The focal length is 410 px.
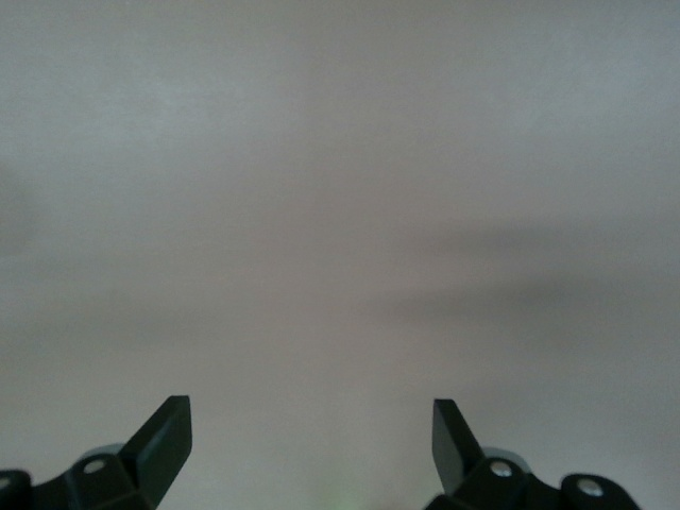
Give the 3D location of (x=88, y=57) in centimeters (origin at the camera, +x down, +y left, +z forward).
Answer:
(-22.7, 29.0, 46.5)

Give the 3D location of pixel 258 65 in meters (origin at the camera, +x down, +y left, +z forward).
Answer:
(-0.218, 0.096, 0.466)

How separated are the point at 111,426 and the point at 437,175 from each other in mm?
570

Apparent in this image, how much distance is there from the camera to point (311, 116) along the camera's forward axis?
1.573ft

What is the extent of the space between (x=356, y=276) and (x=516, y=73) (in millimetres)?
306

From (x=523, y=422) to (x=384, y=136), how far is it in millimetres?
444

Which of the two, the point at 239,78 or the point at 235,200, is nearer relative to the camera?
the point at 239,78

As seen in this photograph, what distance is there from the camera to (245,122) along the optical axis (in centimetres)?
48.1

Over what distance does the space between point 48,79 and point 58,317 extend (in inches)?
11.71

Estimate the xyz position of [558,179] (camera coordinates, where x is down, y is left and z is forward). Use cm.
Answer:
(-9.5, -26.4, 50.0)

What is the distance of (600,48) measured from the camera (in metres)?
0.464

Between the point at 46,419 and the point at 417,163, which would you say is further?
the point at 46,419

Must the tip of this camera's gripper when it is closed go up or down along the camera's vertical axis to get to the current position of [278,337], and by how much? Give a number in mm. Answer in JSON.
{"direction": "down", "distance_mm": 48}

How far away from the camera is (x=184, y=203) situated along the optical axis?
1.662 feet

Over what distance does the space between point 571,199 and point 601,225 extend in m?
0.055

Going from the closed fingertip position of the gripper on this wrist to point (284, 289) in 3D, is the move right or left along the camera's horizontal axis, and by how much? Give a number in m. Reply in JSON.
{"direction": "left", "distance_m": 0.065}

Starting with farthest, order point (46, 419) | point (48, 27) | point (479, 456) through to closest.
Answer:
point (46, 419)
point (48, 27)
point (479, 456)

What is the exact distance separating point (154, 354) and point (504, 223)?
0.492 metres

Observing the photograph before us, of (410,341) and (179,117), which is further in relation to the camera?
(410,341)

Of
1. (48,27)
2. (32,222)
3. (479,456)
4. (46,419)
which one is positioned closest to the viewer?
(479,456)

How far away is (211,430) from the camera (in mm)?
587

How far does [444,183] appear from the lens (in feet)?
1.645

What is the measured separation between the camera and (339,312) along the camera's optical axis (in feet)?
1.781

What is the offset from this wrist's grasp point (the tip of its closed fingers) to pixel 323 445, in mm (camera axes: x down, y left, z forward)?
(214, 17, 430)

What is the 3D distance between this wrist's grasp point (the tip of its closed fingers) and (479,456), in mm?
71

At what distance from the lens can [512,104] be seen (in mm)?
479

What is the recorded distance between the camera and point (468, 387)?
57.0 cm
